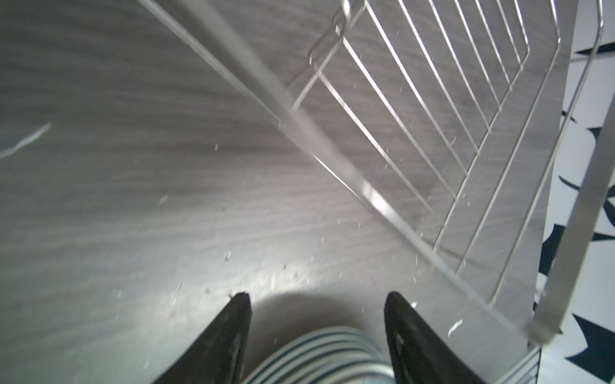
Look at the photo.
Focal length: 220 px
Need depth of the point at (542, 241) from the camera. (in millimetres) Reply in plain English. The point at (542, 241) is at a depth of 431 millimetres.
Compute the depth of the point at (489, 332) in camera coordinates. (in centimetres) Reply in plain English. The point at (489, 332) has a depth from the camera of 36.2 centimetres.
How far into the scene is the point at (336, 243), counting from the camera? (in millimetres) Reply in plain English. From the viewpoint of this photo, the point at (336, 243) is 195 millimetres away.
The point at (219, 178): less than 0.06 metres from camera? no
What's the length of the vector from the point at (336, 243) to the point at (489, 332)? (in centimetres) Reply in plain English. Measured in 3D, the distance from the point at (336, 243) to the point at (489, 332) is 37.0 centimetres.
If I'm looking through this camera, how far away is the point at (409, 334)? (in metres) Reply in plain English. Looking through the camera, the point at (409, 334) is about 0.071 metres away.
